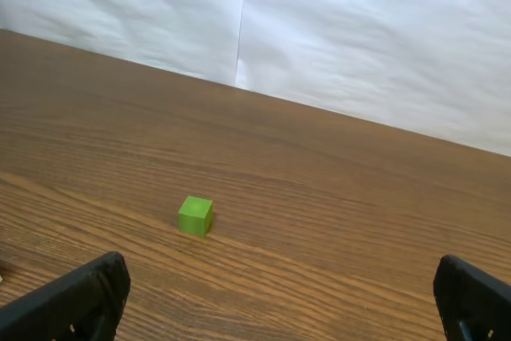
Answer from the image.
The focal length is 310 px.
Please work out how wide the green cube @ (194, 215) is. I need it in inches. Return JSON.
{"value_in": 1.3}
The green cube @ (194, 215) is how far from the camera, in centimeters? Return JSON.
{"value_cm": 30.5}
